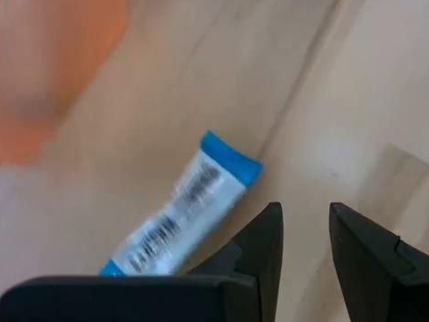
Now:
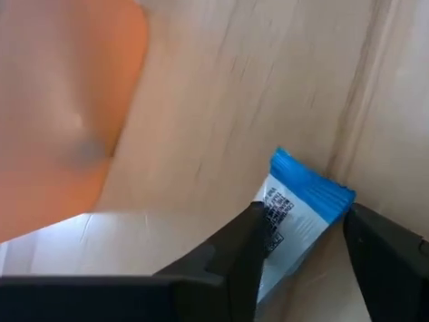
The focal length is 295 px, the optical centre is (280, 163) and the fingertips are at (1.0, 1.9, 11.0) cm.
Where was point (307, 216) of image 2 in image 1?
[228, 180]
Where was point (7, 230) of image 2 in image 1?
out of view
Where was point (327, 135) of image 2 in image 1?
[262, 129]
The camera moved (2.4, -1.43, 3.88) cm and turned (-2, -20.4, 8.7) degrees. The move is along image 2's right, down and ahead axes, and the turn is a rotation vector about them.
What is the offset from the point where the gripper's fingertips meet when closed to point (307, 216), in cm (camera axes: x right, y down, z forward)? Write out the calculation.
In image 1: (228, 180)
Lens distortion: small
Corrected for the turn = (228, 180) rotated by (2, 20.4, -8.7) degrees = (336, 169)
Parallax in y = 169 - 216 = -47 px
Pixels from centre = 169 - 163 = 6 px
Depth = (focal length * move down - pixels from centre * move ahead) / parallax = (295 * (-1.43) - 6 * 3.88) / (-47) = (-421.85 - 23.28) / (-47) = -445.13 / (-47) = 9.5 cm
Right of the camera = (x - centre x) * depth / focal length = (307 - 280) * 9.5 / 295 = 0.9 cm
Down from the camera = (y - centre y) * depth / focal length = (216 - 163) * 9.5 / 295 = 1.7 cm
From the fingertips = (right, down, depth) - fingertips = (0.9, 1.7, 9.5) - (1.0, 1.9, 11.0) = (-0.1, -0.2, -1.5) cm
Is that point where the fingertips would close? yes
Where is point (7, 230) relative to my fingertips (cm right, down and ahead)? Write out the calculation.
In image 1: out of view, so can't triangulate
Depth by eye ~ 10.9 cm
Right of the camera = (x - centre x) * depth / focal length = (7 - 280) * 10.9 / 295 = -10.1 cm
Down from the camera = (y - centre y) * depth / focal length = (230 - 163) * 10.9 / 295 = 2.5 cm
From the fingertips = (right, down, depth) - fingertips = (-10.1, 2.5, 10.9) - (1.0, 1.9, 11.0) = (-11.1, 0.6, -0.1) cm
Is that point where the fingertips would close? no
